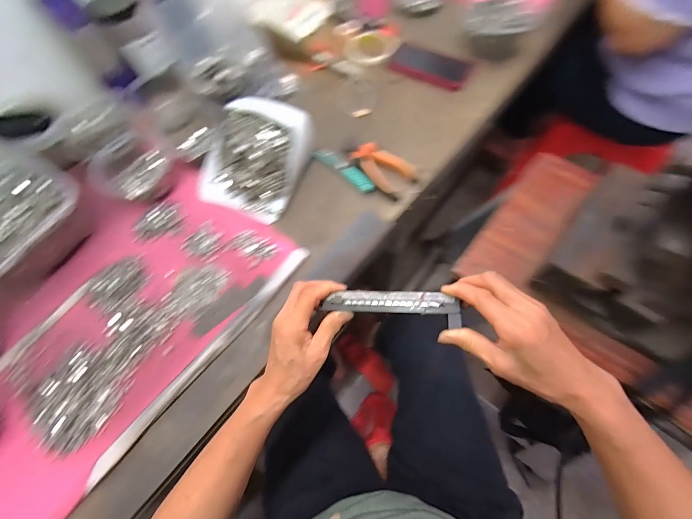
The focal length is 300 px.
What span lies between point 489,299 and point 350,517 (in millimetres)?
335

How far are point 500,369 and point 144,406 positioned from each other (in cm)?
42.3

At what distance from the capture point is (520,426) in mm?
568

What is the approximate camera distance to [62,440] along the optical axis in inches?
14.55

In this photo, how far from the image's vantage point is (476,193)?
45.45 inches

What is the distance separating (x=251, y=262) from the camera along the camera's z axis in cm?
45.5

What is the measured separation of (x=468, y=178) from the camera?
3.786 ft

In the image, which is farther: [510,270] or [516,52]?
[516,52]

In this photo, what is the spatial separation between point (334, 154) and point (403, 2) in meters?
0.438

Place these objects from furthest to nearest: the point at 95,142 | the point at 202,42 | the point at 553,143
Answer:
the point at 553,143
the point at 202,42
the point at 95,142

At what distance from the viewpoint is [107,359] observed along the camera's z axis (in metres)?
0.409

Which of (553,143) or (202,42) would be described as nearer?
(202,42)

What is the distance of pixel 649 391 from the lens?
388mm

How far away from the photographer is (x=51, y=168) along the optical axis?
0.503 metres

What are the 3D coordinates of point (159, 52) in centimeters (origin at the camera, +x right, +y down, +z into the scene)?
(-34.4, -38.3, 55.7)

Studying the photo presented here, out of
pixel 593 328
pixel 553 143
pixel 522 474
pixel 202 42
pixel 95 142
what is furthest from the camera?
pixel 553 143

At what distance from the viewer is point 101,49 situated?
0.540 meters

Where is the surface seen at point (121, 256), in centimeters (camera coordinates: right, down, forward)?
(-35.0, -0.5, 47.2)

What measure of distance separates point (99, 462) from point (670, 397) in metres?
0.707

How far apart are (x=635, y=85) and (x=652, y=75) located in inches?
1.24

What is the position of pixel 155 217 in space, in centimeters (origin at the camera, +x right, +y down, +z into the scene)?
(-31.2, -6.9, 49.3)

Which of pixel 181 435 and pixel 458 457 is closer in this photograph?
pixel 181 435

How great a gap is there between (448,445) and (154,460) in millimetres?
431
